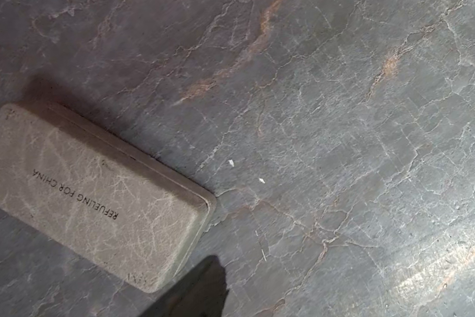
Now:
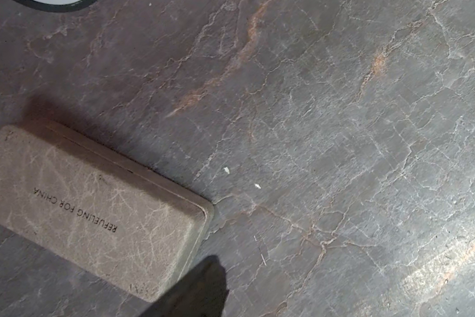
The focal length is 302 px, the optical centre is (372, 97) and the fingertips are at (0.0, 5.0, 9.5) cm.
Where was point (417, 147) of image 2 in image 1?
[423, 151]
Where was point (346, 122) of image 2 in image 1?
[355, 121]
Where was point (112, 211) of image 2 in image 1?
[114, 197]
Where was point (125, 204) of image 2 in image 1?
[128, 191]
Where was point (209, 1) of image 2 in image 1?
out of view
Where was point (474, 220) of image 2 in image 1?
out of view
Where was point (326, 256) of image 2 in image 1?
[327, 254]
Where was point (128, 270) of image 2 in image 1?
[127, 258]
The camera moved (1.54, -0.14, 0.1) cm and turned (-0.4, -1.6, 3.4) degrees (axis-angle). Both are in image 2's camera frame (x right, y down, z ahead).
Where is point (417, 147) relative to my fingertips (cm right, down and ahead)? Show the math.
In image 1: (423, 151)
Lens distortion: small
With the camera's turn undone = (423, 151) rotated by (0.4, 1.6, -3.4) degrees = (435, 146)
Shift in x = 435 - 417 = 18 px
Pixels from centre = 435 - 372 = 63 px
Depth = (focal length · move right - pixels from centre · move ahead) / shift = (302 · 1.54 - 63 · 0.1) / 18 = (465.08 - 6.3) / 18 = 458.78 / 18 = 25.5 cm
Right of the camera ≈ 3.8 cm
Down from the camera ≈ 4.0 cm
From the fingertips = (right, down, depth) - fingertips = (3.8, 4.0, 25.5) - (0.0, 5.0, 9.5) = (3.8, -1.0, 16.0) cm
Would closing now pinch that exact spot? no
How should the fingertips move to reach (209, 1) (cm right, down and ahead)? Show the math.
In image 1: out of view, so can't triangulate
Estimated depth ≈ 26.6 cm
Right of the camera ≈ -14.4 cm
Down from the camera ≈ -7.9 cm
From the fingertips = (right, down, depth) - fingertips = (-14.4, -7.9, 26.6) - (0.0, 5.0, 9.5) = (-14.4, -12.9, 17.1) cm
Would closing now pinch that exact spot? no
